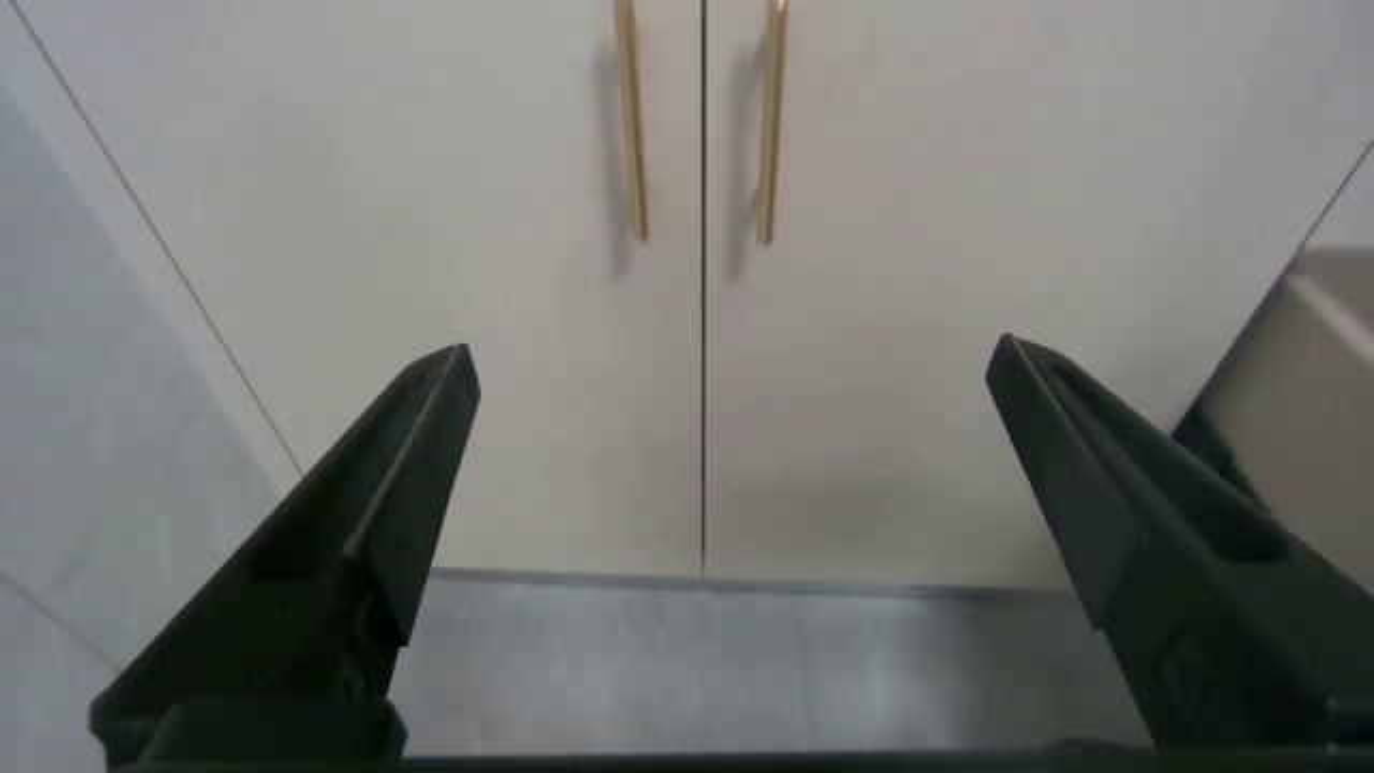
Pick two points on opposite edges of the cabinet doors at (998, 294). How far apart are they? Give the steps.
Actual size ≈ 40.0 cm
Endpoints: (707, 294), (1265, 294)
Size in the image = 1265 - 707 = 558 px
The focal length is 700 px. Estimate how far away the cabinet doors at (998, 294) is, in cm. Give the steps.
Distance from the camera = focal length × actual size / size in the image = 700 × 40.0 / 558 = 50.2 cm
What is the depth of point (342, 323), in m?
0.540
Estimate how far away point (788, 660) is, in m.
0.807
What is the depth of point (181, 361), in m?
0.563
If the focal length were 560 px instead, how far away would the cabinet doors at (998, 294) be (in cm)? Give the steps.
Distance from the camera = focal length × actual size / size in the image = 560 × 40.0 / 558 = 40.1 cm
